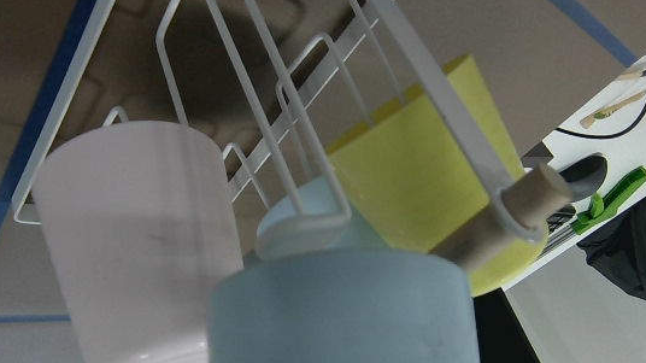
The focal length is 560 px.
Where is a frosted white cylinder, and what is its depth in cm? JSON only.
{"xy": [131, 199], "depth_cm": 18.8}
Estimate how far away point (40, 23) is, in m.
0.244
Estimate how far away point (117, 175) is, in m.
0.190
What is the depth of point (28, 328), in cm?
45.3
